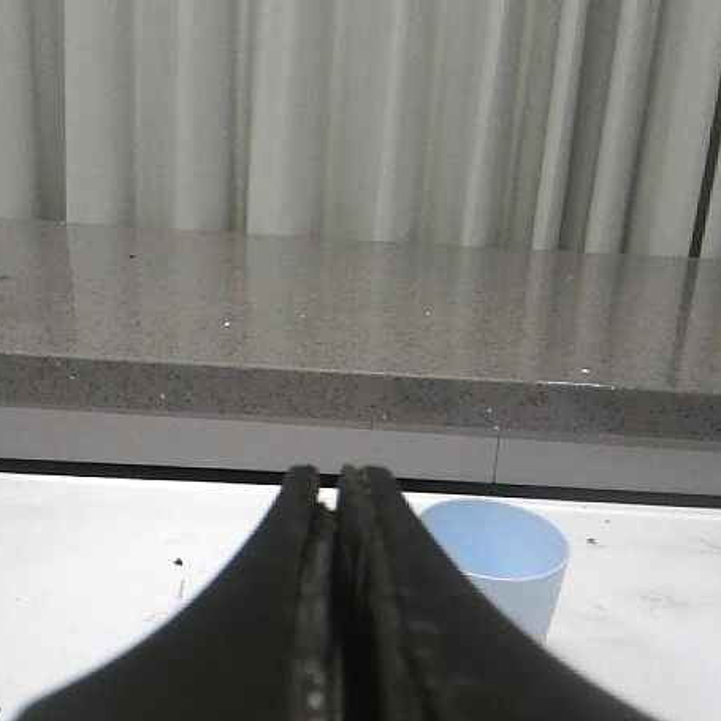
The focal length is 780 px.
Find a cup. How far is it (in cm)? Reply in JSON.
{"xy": [512, 553], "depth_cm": 41.9}
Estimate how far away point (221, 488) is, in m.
0.598
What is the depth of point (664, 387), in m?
0.586
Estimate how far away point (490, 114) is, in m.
1.133
